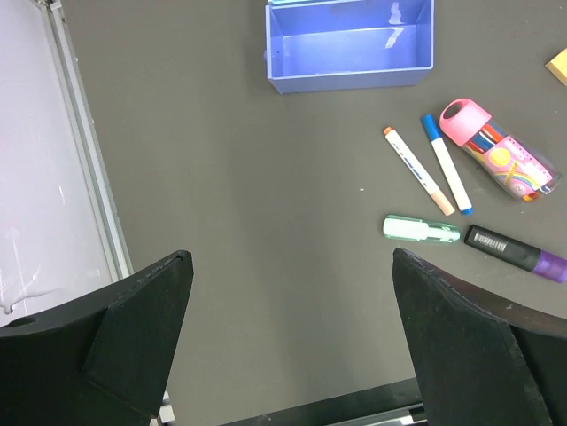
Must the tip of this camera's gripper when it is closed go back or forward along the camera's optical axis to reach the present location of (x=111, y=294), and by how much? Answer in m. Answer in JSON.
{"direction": "back", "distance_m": 0.053}

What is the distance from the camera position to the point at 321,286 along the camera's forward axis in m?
0.42

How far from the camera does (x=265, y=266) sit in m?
0.43

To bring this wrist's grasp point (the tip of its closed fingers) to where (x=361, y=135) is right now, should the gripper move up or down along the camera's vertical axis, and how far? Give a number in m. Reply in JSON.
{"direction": "up", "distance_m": 0.113}

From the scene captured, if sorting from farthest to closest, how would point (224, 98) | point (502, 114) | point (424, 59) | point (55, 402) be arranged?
point (224, 98) → point (502, 114) → point (424, 59) → point (55, 402)

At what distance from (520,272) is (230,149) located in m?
0.37

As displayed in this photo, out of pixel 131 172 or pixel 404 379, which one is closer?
pixel 404 379

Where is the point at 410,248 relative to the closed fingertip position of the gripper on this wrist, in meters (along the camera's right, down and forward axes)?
(0.143, 0.022, 0.255)

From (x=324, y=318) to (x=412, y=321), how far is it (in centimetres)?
30.7

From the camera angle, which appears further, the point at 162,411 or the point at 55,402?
the point at 162,411

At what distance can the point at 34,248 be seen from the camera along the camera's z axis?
0.42 m

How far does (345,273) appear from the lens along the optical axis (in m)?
0.42

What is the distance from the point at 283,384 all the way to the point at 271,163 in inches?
10.77

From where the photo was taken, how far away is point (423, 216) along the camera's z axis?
0.40 m

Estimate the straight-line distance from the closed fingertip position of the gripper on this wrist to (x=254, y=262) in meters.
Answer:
0.29

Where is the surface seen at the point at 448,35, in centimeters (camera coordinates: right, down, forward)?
(19.0, -21.1, 40.6)

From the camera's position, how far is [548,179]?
1.116 ft

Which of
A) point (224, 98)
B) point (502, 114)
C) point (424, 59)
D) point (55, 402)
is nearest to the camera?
point (55, 402)

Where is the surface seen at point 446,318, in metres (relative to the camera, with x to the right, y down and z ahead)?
(0.044, 0.029, 0.096)

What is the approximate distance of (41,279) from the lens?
1.363ft

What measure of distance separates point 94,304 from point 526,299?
1.434 ft

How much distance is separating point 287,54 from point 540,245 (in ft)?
1.20

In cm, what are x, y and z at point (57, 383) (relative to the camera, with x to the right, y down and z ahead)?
(-4.5, 3.3, 6.6)

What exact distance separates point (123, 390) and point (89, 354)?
0.02m

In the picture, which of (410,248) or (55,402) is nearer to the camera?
(55,402)

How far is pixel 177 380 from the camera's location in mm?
448

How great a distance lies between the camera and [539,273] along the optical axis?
0.37 metres
